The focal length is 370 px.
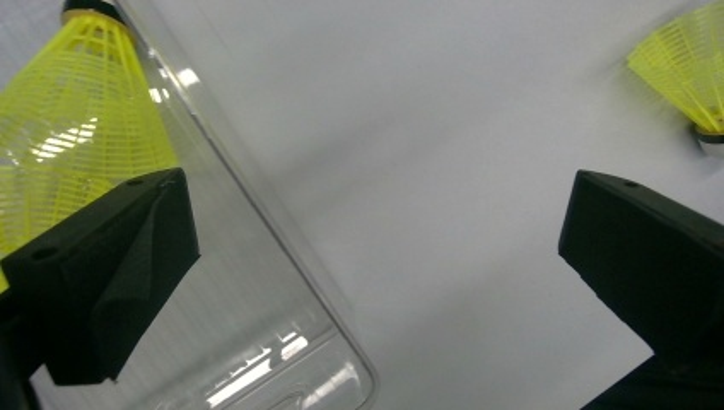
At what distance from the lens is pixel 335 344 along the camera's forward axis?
0.198 m

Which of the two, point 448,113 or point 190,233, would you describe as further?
point 448,113

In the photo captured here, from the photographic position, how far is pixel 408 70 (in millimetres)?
195

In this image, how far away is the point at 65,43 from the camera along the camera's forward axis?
5.78 inches

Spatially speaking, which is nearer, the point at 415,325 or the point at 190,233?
the point at 190,233

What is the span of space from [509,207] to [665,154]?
10.2 cm

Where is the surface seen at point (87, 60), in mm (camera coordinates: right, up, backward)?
(-113, 60, -151)

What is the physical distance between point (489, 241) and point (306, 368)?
12.1 cm

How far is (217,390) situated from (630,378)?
23.9cm

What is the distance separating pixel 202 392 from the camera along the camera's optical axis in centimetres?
19.0

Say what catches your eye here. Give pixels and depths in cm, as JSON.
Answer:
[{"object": "tray", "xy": [77, 128], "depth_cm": 15.9}, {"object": "loose shuttlecock", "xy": [683, 69], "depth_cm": 20.4}]

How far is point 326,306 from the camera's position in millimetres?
196

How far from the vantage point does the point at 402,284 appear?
20.1 centimetres

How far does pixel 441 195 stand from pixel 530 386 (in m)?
0.124

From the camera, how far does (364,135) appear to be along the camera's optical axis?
0.194m

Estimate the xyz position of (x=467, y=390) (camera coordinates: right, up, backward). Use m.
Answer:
(0.059, -0.105, -0.209)

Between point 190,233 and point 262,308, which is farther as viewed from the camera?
point 262,308

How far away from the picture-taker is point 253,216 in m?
0.189
